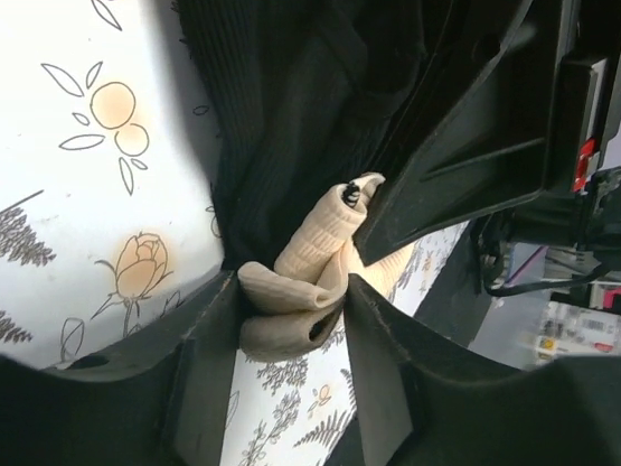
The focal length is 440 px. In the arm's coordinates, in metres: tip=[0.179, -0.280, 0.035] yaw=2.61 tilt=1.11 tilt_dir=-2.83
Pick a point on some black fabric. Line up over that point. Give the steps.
Black fabric: pixel (307, 43)
Spot straight below the gripper: (290, 282)
Offset right in the picture ~ 0.008 m
Offset up in the picture ~ 0.079 m
Picture right, in the arm's axes = (cos(yaw), sin(yaw)) = (cos(2.61), sin(2.61)) = (-0.862, 0.507)
Picture up, in the arm's axes = (-sin(yaw), cos(yaw)) = (-0.507, -0.862)
Move = offset right * picture right + offset up * picture up = 0.008 * (-0.862, 0.507) + 0.079 * (-0.507, -0.862) = (-0.047, -0.064) m
Goal = tip + move = (0.179, -0.280) + (-0.047, -0.064) = (0.132, -0.344) m
Distance to move = sqrt((-0.047)**2 + (-0.064)**2) = 0.079 m
Lined up already (within 0.02 m)? 0.079 >= 0.02, so no
